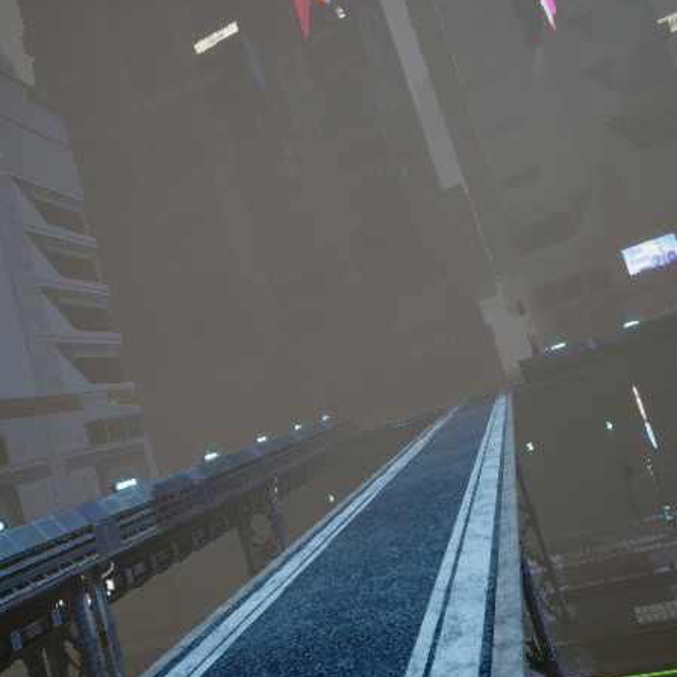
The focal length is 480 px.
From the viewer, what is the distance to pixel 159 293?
68334 mm

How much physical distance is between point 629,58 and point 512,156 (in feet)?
50.1

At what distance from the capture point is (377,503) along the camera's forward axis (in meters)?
12.0

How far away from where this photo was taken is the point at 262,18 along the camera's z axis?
211 feet

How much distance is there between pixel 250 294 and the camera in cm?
6370

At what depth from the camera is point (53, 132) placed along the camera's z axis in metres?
61.8

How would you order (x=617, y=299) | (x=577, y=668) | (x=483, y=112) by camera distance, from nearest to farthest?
(x=577, y=668)
(x=617, y=299)
(x=483, y=112)

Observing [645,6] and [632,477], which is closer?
[632,477]

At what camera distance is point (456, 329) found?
54188mm

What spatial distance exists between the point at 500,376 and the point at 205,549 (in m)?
37.4

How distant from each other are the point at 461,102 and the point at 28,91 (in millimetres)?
50220

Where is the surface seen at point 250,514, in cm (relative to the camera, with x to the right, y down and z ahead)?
(-491, 1016, 2812)

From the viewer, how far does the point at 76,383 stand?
52133 mm

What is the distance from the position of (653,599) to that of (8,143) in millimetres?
68354

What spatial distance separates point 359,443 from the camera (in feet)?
138

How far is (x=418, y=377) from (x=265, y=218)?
26.0 metres

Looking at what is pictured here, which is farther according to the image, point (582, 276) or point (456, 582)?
point (582, 276)

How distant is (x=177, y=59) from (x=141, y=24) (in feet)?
25.4

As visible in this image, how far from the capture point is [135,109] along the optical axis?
70.7 m

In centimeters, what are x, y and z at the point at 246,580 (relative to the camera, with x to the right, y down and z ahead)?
(-843, 2277, 4555)

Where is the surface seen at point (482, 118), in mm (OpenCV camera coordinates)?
(16443, -24642, 54283)

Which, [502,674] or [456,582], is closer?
[502,674]

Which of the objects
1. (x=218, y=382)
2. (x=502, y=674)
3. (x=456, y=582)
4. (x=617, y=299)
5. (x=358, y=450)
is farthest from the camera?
(x=218, y=382)
